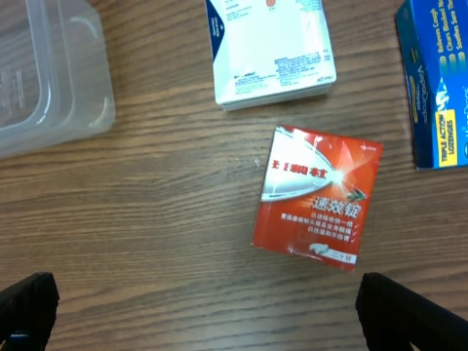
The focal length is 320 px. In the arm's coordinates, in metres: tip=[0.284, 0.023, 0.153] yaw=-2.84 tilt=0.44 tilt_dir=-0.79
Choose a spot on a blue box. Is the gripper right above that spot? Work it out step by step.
Blue box: pixel (457, 33)
Where the gripper would land: (246, 209)
Gap right in the picture ≈ 0.129 m
Gap up in the picture ≈ 0.117 m
Picture right, in the arm's axes = (cos(yaw), sin(yaw)) = (cos(-2.84), sin(-2.84)) = (-0.955, -0.297)
Picture up, in the arm's axes = (-sin(yaw), cos(yaw)) = (0.297, -0.955)
Move = gap right × picture right + gap up × picture up = 0.129 × (-0.955, -0.297) + 0.117 × (0.297, -0.955) = (-0.088, -0.150) m
Target = tip + move = (0.284, 0.023) + (-0.088, -0.150) = (0.196, -0.127) m
Distance to move = √((-0.088)² + (-0.150)²) = 0.174 m
Lined up (within 0.02 m)? 0.174 ≥ 0.02, so no
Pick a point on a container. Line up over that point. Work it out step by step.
Container: pixel (3, 88)
Where the gripper would land: (246, 209)
Gap right in the picture ≈ -0.237 m
Gap up in the picture ≈ 0.108 m
Picture right, in the arm's axes = (cos(yaw), sin(yaw)) = (cos(-2.84), sin(-2.84)) = (-0.955, -0.297)
Picture up, in the arm's axes = (-sin(yaw), cos(yaw)) = (0.297, -0.955)
Move = gap right × picture right + gap up × picture up = -0.237 × (-0.955, -0.297) + 0.108 × (0.297, -0.955) = (0.258, -0.033) m
Target = tip + move = (0.284, 0.023) + (0.258, -0.033) = (0.542, -0.010) m
Distance to move = √(0.258² + (-0.033)²) = 0.260 m
Lined up before the move (within 0.02 m)? 0.260 ≥ 0.02, so no
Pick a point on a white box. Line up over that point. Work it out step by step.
White box: pixel (274, 66)
Where the gripper would land: (246, 209)
Gap right in the picture ≈ 0.021 m
Gap up in the picture ≈ 0.101 m
Picture right, in the arm's axes = (cos(yaw), sin(yaw)) = (cos(-2.84), sin(-2.84)) = (-0.955, -0.297)
Picture up, in the arm's axes = (-sin(yaw), cos(yaw)) = (0.297, -0.955)
Move = gap right × picture right + gap up × picture up = 0.021 × (-0.955, -0.297) + 0.101 × (0.297, -0.955) = (0.010, -0.103) m
Target = tip + move = (0.284, 0.023) + (0.010, -0.103) = (0.294, -0.080) m
Distance to move = √(0.010² + (-0.103)²) = 0.103 m
Lined up before the move (within 0.02 m)? 0.103 ≥ 0.02, so no
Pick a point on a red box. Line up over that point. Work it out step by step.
Red box: pixel (324, 165)
Where the gripper would land: (246, 209)
Gap right in the picture ≈ 0.054 m
Gap up in the picture ≈ 0.037 m
Picture right, in the arm's axes = (cos(yaw), sin(yaw)) = (cos(-2.84), sin(-2.84)) = (-0.955, -0.297)
Picture up, in the arm's axes = (-sin(yaw), cos(yaw)) = (0.297, -0.955)
Move = gap right × picture right + gap up × picture up = 0.054 × (-0.955, -0.297) + 0.037 × (0.297, -0.955) = (-0.041, -0.051) m
Target = tip + move = (0.284, 0.023) + (-0.041, -0.051) = (0.243, -0.028) m
Distance to move = √((-0.041)² + (-0.051)²) = 0.065 m
Lined up before the move (within 0.02 m)? 0.065 ≥ 0.02, so no
